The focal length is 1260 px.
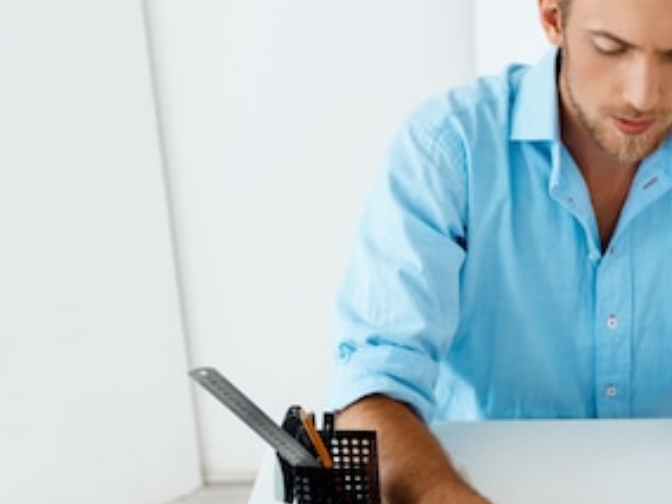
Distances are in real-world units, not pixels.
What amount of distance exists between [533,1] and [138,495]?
137cm

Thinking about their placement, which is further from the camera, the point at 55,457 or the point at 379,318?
the point at 55,457

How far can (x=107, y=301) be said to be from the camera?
8.63 feet

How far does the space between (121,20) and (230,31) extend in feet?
0.71

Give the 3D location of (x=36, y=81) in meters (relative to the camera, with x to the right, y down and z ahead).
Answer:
(-0.56, -0.32, 2.42)

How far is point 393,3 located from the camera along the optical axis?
2.55m

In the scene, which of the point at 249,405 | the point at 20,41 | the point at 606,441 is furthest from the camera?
the point at 20,41

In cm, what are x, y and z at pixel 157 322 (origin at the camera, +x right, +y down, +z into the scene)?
(-38, 15, 273)

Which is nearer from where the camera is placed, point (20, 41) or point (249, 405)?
point (249, 405)

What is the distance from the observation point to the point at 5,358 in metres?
2.50

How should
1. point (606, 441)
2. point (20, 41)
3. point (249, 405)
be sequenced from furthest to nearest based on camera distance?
point (20, 41)
point (606, 441)
point (249, 405)

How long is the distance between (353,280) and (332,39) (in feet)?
3.70

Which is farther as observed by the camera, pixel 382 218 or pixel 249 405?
pixel 382 218

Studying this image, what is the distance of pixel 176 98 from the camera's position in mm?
2648

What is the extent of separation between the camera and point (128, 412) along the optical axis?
2.75 meters

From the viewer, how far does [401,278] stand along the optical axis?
1499 millimetres

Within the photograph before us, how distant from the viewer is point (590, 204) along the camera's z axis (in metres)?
1.59

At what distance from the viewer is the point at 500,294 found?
163 cm

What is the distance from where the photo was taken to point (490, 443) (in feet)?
4.78

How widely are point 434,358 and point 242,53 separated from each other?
126 cm

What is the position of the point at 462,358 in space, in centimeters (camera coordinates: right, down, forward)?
(17, 14, 169)

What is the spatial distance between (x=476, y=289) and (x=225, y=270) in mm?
1226

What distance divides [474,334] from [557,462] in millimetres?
292
